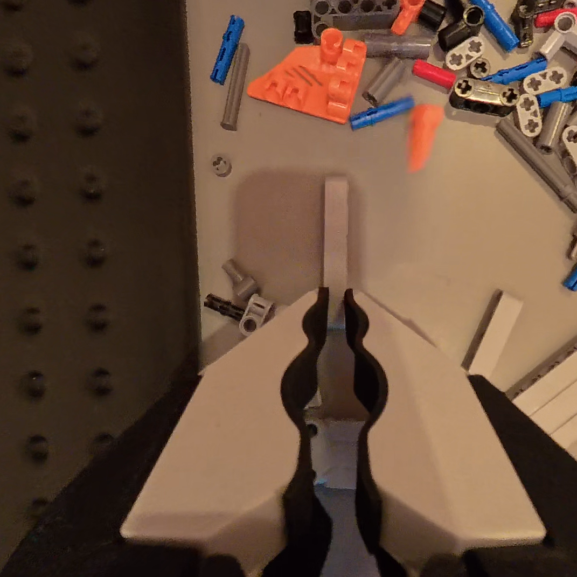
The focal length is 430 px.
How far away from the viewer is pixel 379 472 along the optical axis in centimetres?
6.9

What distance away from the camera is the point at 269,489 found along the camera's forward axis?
0.07 metres

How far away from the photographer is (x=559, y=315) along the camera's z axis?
14.9cm

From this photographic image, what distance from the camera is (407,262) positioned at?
0.16 meters

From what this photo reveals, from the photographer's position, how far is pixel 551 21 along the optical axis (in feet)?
0.52

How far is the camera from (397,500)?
6.3 cm

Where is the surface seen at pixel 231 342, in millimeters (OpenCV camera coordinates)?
(-20, 22, 167)

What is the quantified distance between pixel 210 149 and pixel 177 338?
0.07 meters

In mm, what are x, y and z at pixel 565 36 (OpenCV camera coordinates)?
(98, -87, 152)

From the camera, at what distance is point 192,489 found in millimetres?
69

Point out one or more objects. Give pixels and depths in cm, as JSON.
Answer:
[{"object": "slim light-grey flat strip", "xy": [335, 225], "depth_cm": 16.0}]

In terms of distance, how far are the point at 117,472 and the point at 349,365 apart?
0.10 meters

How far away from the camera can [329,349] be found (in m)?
0.16
